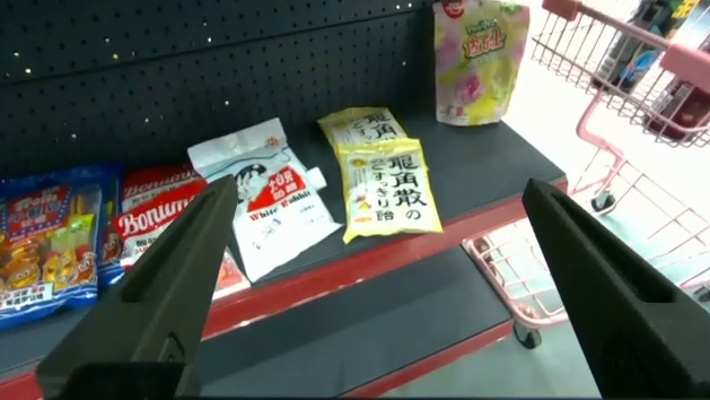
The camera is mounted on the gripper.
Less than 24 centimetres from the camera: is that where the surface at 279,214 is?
no
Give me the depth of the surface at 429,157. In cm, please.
Looks like 61.4 centimetres.
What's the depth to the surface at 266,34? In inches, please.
It's roughly 21.2 inches from the lens.
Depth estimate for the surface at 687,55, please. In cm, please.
Around 42.3 centimetres.
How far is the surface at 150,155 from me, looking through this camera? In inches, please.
Depth: 23.3 inches.
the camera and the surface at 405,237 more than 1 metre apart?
no
